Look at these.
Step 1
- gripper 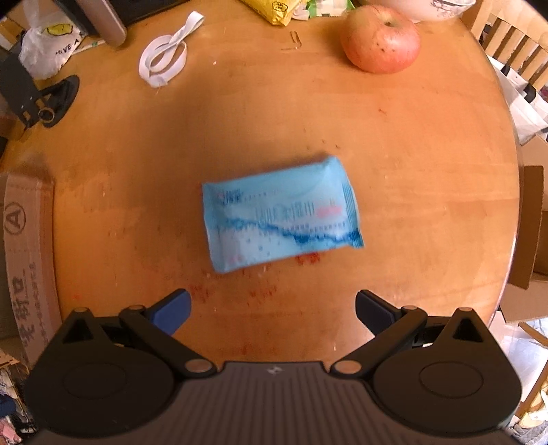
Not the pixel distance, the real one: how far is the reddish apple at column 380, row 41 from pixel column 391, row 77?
68 mm
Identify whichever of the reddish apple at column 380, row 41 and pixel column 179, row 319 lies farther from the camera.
the reddish apple at column 380, row 41
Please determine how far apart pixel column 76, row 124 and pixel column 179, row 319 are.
313 mm
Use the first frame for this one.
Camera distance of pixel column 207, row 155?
222 mm
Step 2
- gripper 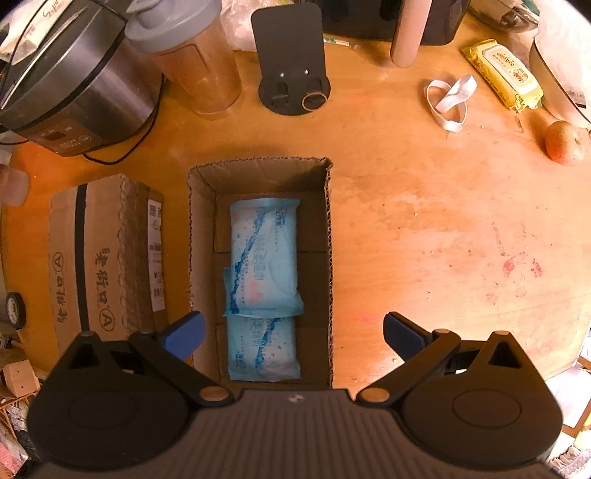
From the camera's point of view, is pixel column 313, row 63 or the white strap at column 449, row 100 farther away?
the white strap at column 449, row 100
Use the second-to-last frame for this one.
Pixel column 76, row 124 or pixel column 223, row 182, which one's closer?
pixel column 223, row 182
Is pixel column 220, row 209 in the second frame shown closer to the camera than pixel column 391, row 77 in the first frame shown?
nope
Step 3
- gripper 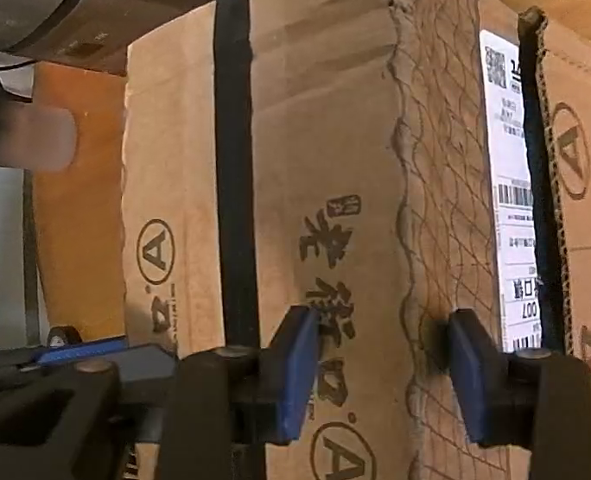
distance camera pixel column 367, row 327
143 mm
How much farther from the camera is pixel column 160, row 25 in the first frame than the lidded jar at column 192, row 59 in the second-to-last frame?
41 mm
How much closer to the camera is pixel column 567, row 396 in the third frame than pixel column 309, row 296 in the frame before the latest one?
206 mm
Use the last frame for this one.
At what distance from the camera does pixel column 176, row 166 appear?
196 mm
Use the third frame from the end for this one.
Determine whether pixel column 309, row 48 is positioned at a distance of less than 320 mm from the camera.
yep
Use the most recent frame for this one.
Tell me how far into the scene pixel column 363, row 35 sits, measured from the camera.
145 mm
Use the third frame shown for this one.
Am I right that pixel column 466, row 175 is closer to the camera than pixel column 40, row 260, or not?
yep
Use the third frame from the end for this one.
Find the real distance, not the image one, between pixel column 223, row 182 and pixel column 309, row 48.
175 mm
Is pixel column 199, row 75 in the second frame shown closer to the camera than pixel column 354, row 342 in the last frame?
nope
